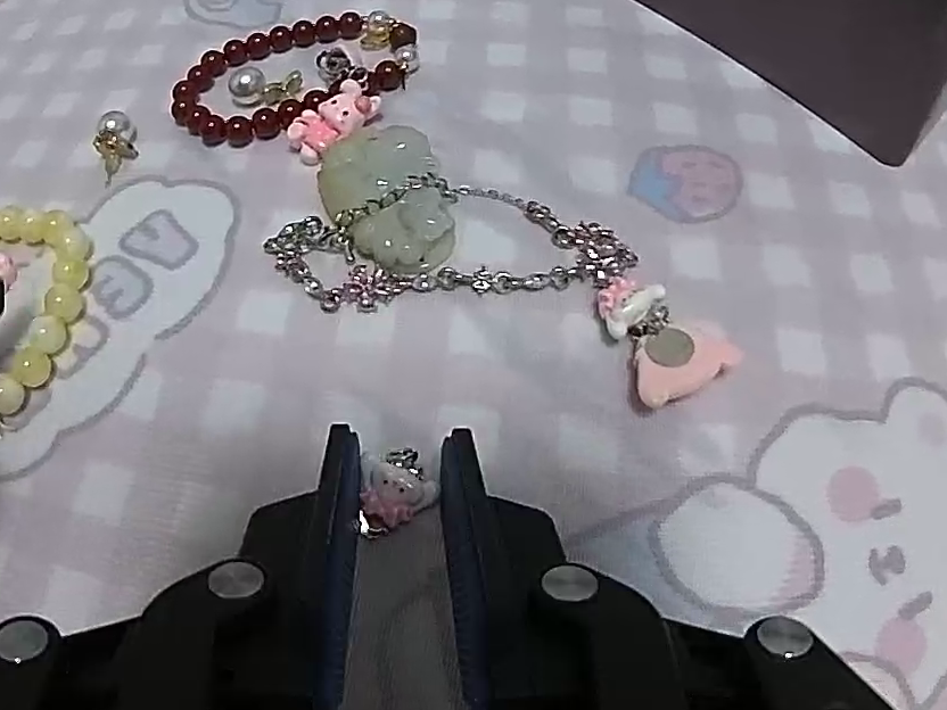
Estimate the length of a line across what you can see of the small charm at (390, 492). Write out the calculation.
Real size ≈ 1.4 cm
Edge pixels: (371, 458), (407, 522)
Size in the image = √((407 − 371)² + (522 − 458)²) = 73 px
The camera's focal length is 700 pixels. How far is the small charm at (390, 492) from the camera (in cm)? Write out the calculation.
Depth = focal length × real size / size in the image = 700 × 1.4 / 73 = 13.4 cm
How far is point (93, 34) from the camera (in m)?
0.240
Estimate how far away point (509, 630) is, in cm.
7.2
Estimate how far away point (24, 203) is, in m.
0.189
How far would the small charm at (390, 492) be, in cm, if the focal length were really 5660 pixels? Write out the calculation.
Depth = focal length × real size / size in the image = 5660 × 1.4 / 73 = 108.5 cm
